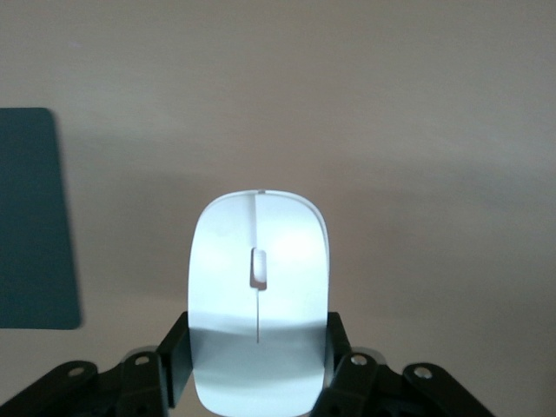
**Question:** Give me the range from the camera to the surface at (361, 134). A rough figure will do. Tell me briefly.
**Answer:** The camera depth at the surface at (361, 134) is 28cm.

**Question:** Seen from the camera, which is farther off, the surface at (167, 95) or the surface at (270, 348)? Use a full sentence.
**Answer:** Ranking the surface at (167, 95) and the surface at (270, 348) by depth, the farther comes out as the surface at (167, 95).

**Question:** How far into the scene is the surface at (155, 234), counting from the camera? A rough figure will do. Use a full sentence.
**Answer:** The surface at (155, 234) has a depth from the camera of 30cm.

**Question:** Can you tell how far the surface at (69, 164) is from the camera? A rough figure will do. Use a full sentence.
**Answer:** In camera coordinates, the surface at (69, 164) has a depth of 29cm.

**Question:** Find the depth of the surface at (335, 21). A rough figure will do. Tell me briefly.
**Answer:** From the lens, the surface at (335, 21) is about 26cm away.

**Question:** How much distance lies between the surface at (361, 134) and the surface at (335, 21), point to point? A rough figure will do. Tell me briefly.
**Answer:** Straight-line distance, the surface at (361, 134) to the surface at (335, 21): 9cm.

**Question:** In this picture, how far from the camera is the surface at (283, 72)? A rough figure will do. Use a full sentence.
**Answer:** Relative to the camera, the surface at (283, 72) sits at a depth of 27cm.

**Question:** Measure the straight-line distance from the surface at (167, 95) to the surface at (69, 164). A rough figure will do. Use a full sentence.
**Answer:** Measured in 3D, the distance from the surface at (167, 95) to the surface at (69, 164) is 11cm.

